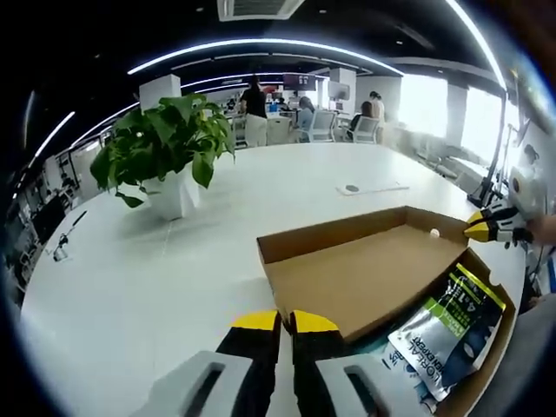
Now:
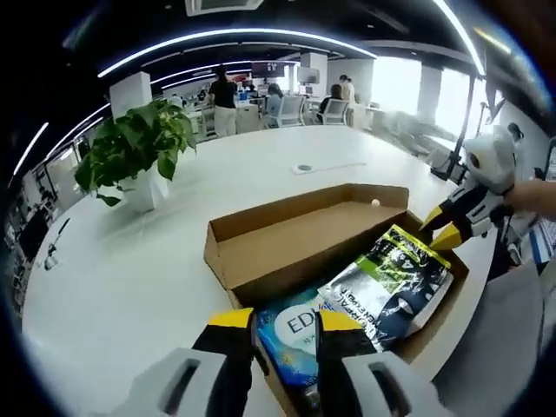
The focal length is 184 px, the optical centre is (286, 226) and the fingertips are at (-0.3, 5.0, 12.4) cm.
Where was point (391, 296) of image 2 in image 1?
[458, 342]
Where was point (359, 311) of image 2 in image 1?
[428, 359]
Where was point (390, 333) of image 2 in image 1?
[453, 379]
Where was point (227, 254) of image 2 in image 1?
[280, 279]
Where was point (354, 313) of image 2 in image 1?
[424, 361]
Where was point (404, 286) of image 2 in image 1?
[469, 330]
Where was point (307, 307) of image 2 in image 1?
[378, 357]
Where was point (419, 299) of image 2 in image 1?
[479, 342]
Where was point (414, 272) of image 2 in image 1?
[477, 315]
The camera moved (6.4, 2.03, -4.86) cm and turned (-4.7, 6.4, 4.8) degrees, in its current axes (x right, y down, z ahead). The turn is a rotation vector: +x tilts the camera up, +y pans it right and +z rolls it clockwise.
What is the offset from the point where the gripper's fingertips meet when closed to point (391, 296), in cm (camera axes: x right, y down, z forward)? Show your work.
Same point in image 1: (458, 342)
Lens distortion: too large to triangulate
Depth by eye ~ 18.2 cm
Right of the camera ~ 12.5 cm
Down from the camera ~ 8.3 cm
Offset = (right, down, depth) - fingertips = (12.5, 8.3, 18.2) - (-0.3, 5.0, 12.4) = (12.8, 3.3, 5.8) cm
If I closed now, would that point be between the fingertips? no
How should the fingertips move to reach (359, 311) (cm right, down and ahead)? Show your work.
Same point in image 1: (428, 359)
Lens distortion: too large to triangulate
Depth by eye ~ 18.6 cm
Right of the camera ~ 8.5 cm
Down from the camera ~ 9.9 cm
Offset = (right, down, depth) - fingertips = (8.5, 9.9, 18.6) - (-0.3, 5.0, 12.4) = (8.8, 4.9, 6.2) cm
If I closed now, would that point be between the fingertips? no
